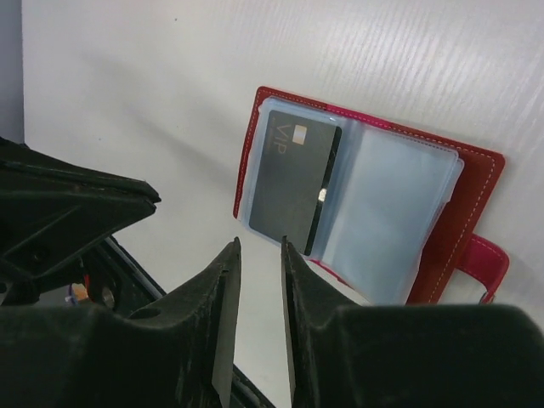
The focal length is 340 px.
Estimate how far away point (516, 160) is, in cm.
15.5
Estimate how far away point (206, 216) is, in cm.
29.8
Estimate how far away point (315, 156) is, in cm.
20.6
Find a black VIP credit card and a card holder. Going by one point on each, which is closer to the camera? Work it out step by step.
Black VIP credit card: at (301, 144), depth: about 21.0 cm
Card holder: at (399, 206), depth: about 17.5 cm
Compare the depths: 17.5 < 21.0
Closer: card holder
